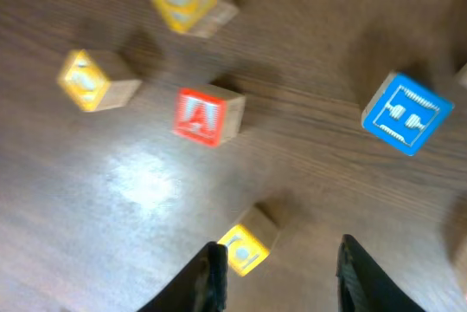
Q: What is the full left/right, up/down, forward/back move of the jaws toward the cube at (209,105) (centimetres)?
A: 3.6 cm left, then 2.7 cm up, then 9.0 cm forward
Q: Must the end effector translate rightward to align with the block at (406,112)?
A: Yes
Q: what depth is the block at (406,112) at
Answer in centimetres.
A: 13.6 cm
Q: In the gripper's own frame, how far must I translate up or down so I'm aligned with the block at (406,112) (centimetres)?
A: 3.2 cm up
